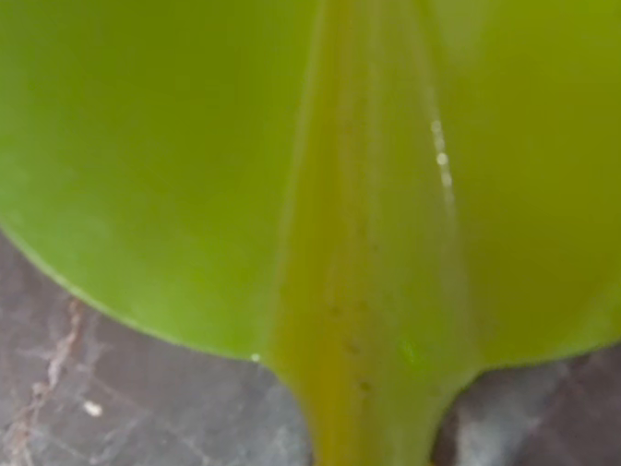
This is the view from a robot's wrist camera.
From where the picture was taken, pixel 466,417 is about 74 millimetres away.
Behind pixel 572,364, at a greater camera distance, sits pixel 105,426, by 25 millimetres.
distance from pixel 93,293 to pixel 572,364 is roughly 58 millimetres
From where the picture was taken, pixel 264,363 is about 75 millimetres away.
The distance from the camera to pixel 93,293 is 79 millimetres.
